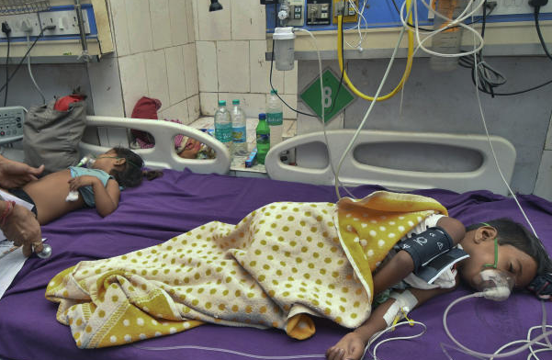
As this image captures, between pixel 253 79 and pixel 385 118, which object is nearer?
pixel 385 118

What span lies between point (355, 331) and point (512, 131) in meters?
1.31

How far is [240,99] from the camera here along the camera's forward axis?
124 inches

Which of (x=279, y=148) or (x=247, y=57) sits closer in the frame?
(x=279, y=148)

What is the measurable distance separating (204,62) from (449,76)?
1.93 m

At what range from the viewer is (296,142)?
204 cm

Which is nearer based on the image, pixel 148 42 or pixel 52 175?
pixel 52 175

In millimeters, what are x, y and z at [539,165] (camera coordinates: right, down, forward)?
(1237, -74, 1926)

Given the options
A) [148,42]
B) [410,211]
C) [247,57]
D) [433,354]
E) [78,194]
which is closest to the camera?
[433,354]

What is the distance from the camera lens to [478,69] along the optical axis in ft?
5.65

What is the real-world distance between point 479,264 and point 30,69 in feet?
8.41

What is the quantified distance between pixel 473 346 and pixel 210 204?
45.6 inches

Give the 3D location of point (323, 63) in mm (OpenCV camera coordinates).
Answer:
(228, -568, 1897)

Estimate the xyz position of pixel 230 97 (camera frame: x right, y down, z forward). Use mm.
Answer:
(-369, -671, 3149)

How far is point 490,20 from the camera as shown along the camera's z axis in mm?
1613

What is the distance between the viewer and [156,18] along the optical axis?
2.50 meters

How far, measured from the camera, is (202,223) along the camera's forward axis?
67.8 inches

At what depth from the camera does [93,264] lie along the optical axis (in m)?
1.37

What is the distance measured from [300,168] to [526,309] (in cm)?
116

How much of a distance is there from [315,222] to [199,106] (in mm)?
2186

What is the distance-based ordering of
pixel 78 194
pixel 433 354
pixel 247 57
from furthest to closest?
pixel 247 57
pixel 78 194
pixel 433 354

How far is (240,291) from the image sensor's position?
122 centimetres

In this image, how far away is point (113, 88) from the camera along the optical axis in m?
2.23
